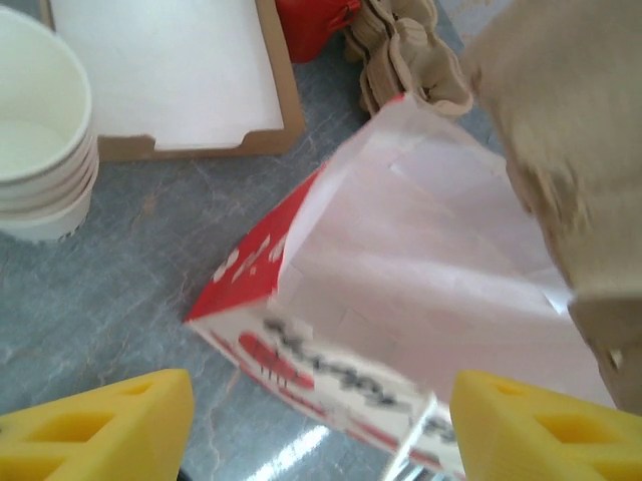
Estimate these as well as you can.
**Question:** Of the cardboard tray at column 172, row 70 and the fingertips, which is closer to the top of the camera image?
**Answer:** The cardboard tray at column 172, row 70

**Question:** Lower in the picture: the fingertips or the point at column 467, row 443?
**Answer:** The point at column 467, row 443

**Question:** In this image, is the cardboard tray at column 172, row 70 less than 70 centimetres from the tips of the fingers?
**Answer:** Yes

